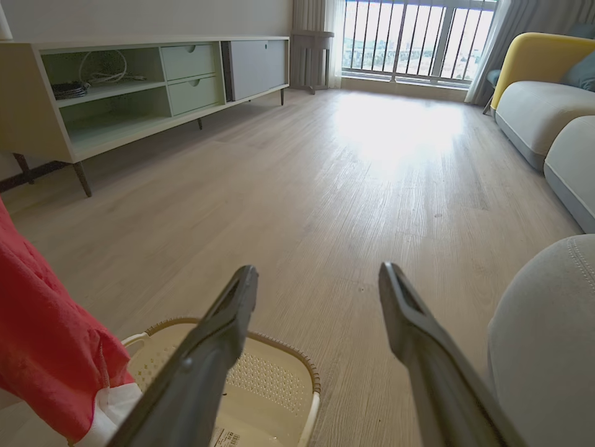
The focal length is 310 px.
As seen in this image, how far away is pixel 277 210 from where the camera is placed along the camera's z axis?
3.812ft

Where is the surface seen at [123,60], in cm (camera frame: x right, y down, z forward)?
(-75.5, -70.6, 135.0)

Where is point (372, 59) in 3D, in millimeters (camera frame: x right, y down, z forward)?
(873, -1915, 3527)

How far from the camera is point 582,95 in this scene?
1536mm

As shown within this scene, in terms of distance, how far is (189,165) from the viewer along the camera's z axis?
1516 millimetres

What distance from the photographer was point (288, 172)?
4.823 ft

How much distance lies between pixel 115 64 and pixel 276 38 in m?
1.272

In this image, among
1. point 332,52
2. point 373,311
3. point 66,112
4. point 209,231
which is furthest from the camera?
point 332,52

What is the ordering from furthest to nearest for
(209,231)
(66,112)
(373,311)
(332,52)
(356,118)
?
(332,52)
(356,118)
(66,112)
(209,231)
(373,311)

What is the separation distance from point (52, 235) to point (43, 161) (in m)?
0.603

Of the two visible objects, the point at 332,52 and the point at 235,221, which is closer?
the point at 235,221

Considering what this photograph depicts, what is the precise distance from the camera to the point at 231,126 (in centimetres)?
211.7

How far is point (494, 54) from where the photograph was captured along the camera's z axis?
2957mm

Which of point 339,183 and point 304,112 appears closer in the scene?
point 339,183

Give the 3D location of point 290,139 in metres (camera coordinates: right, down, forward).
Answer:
(-0.042, -0.513, 1.901)

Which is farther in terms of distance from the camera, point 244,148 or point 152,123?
point 244,148

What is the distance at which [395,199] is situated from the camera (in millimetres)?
1246

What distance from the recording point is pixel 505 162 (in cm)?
164.2

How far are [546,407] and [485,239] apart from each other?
31.00 inches

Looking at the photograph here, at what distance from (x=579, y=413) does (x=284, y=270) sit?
67.5cm

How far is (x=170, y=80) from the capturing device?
1445 millimetres

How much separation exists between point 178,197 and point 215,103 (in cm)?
83.0

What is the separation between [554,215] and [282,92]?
2323mm
